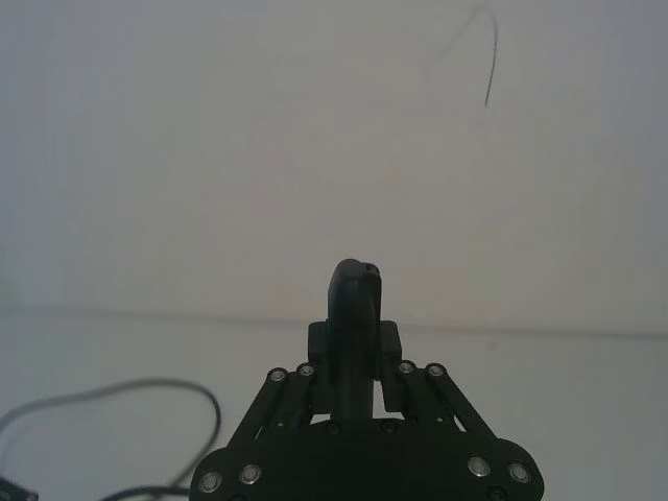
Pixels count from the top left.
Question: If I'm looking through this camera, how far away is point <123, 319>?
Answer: 0.513m

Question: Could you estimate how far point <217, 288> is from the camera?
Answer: 0.612m

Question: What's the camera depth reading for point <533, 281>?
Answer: 0.574m

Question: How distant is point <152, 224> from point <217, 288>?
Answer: 0.142m

